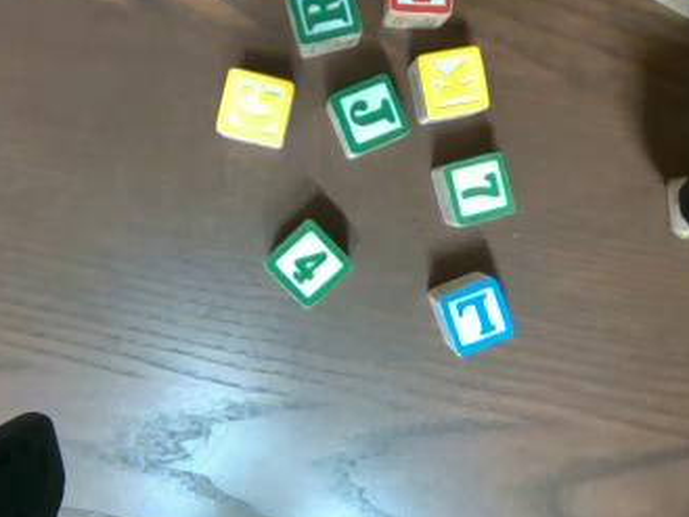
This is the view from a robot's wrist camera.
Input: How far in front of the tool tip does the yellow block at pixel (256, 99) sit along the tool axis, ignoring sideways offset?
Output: 22.9 centimeters
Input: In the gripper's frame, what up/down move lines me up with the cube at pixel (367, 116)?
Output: down 2.6 centimeters
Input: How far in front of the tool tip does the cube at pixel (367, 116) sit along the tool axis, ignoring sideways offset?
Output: 23.2 centimeters
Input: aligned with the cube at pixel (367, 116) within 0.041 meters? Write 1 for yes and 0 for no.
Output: 1
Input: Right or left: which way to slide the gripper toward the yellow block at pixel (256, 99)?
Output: left
